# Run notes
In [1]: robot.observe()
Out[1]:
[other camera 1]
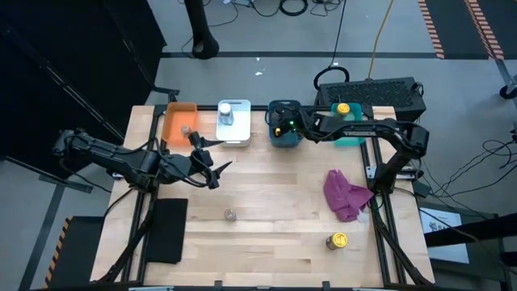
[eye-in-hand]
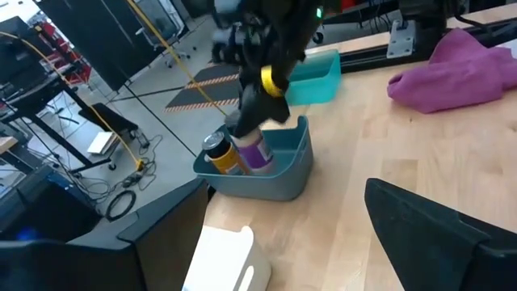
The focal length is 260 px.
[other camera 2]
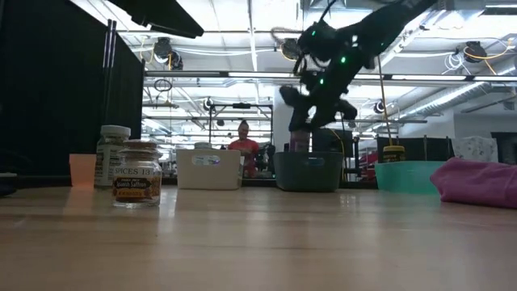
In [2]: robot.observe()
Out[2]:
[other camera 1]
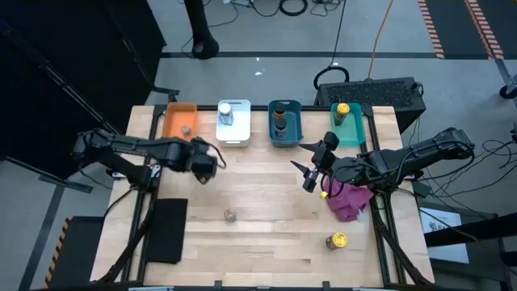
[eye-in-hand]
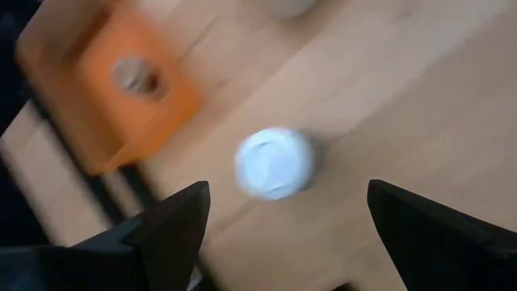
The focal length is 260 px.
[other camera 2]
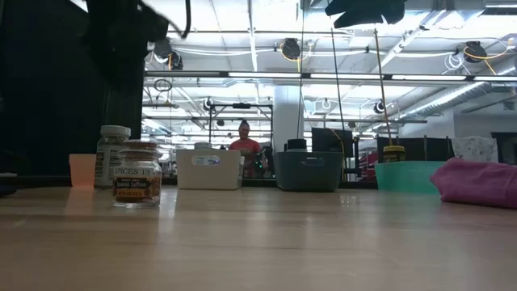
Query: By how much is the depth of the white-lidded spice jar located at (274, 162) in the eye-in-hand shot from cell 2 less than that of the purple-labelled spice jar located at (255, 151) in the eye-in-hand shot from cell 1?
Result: 24.4 cm
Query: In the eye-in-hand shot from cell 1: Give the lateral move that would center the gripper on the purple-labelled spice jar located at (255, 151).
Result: 2.0 cm to the left
